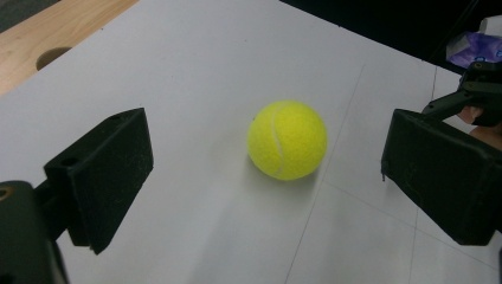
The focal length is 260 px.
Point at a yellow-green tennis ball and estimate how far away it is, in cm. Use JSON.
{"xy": [287, 133], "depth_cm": 18.9}
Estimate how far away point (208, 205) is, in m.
0.215
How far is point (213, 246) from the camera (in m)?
0.199
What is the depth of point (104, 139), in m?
0.071
